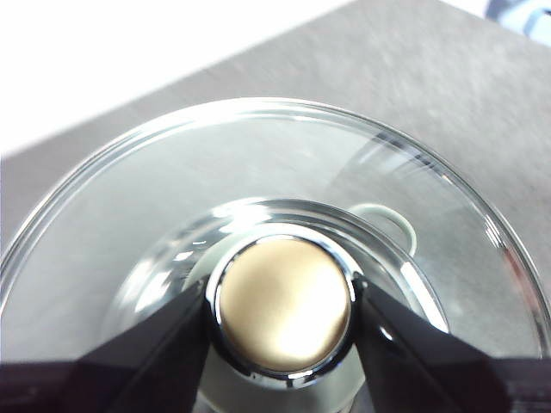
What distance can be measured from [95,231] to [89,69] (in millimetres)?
265

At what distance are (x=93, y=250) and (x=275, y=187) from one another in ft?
0.79

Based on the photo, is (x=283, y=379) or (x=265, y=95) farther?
(x=265, y=95)

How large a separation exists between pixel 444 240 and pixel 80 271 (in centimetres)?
43.8

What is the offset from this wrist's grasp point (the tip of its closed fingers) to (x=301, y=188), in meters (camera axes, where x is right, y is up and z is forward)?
(0.028, 0.053, 0.408)

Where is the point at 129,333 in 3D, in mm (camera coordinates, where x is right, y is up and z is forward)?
(-35, -29, 91)

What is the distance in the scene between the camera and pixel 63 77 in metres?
0.57

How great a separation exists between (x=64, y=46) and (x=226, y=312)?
22.67 inches

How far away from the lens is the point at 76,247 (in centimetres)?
47.2

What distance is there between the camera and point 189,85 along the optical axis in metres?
0.69

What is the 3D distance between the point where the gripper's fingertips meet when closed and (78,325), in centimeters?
35.9

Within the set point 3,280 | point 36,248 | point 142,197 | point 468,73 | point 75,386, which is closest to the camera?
point 75,386

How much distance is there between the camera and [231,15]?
704 mm

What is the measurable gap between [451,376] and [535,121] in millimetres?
684

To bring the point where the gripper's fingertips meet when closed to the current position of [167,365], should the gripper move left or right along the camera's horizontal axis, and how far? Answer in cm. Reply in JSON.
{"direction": "left", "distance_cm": 2.7}

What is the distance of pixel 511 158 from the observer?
0.57m

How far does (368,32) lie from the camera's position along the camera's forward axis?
798 mm

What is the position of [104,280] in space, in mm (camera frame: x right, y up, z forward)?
(-199, -83, 441)

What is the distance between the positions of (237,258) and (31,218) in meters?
0.11

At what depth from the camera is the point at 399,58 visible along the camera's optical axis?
738 mm

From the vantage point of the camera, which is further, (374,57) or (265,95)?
(374,57)

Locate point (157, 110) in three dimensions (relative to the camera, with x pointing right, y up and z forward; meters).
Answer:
(-0.206, 0.161, 0.652)

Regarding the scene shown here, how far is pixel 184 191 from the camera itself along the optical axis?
529 mm

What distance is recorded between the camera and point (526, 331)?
16.44 inches

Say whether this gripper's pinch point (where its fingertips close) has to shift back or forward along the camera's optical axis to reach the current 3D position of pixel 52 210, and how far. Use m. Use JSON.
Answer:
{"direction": "forward", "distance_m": 0.043}

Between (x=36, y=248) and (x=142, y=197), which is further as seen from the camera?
(x=142, y=197)

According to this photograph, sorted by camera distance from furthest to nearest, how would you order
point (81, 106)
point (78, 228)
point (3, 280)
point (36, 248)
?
1. point (81, 106)
2. point (78, 228)
3. point (36, 248)
4. point (3, 280)
